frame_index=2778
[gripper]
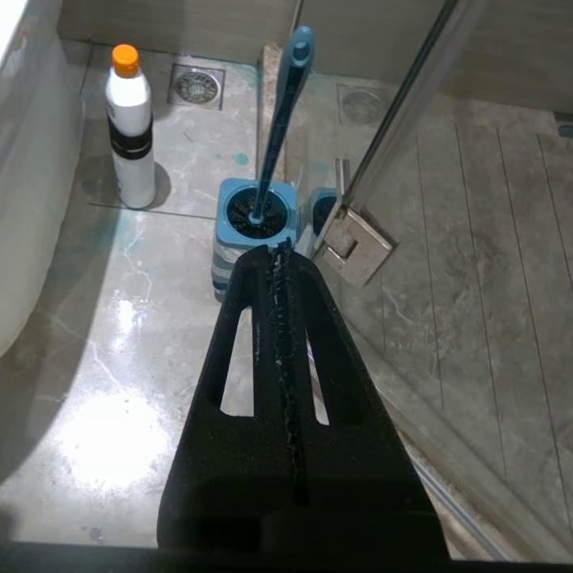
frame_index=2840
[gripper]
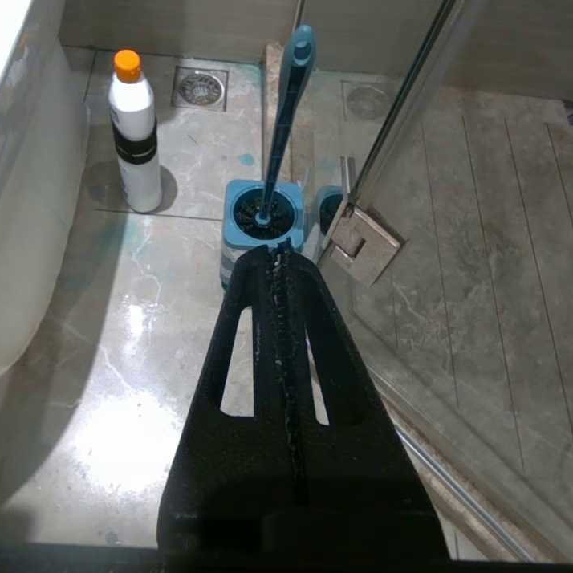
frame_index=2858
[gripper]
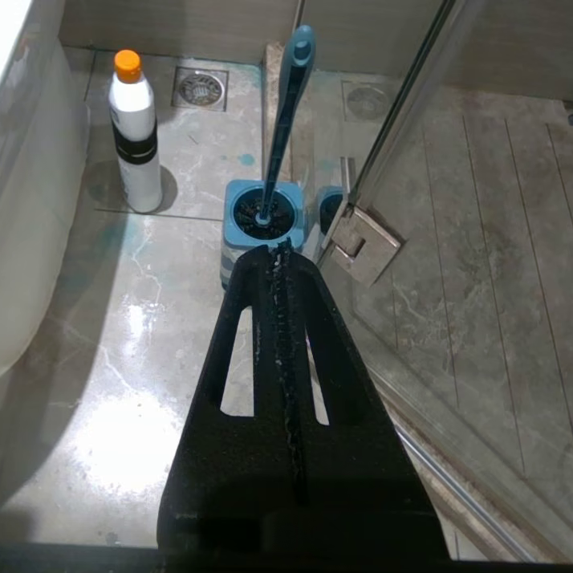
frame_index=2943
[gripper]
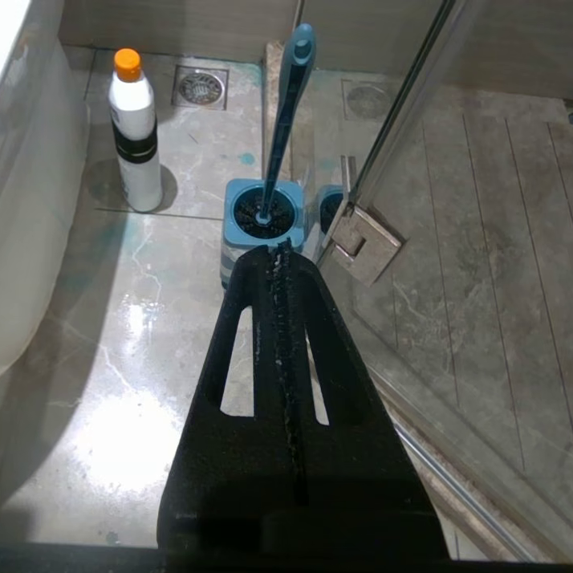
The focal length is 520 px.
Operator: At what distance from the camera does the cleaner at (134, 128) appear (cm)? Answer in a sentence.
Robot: Relative to the camera, the cleaner at (134, 128) sits at a depth of 67.3 centimeters.
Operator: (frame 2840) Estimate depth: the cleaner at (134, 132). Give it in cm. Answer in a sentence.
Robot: The cleaner at (134, 132) sits 68.1 centimeters from the camera.
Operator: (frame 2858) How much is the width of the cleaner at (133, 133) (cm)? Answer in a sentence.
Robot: Side to side, the width of the cleaner at (133, 133) is about 5.9 centimeters.
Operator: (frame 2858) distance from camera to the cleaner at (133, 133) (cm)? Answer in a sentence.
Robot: The photo places the cleaner at (133, 133) at a depth of 68.1 centimeters.
